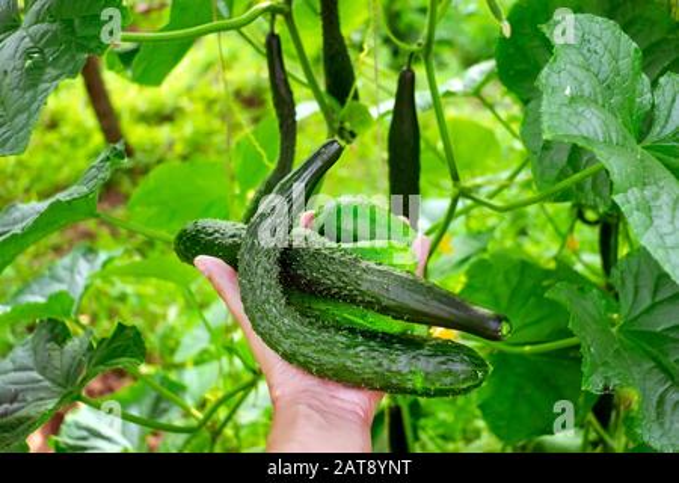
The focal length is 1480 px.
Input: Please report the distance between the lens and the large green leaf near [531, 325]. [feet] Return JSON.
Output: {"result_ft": 4.6}
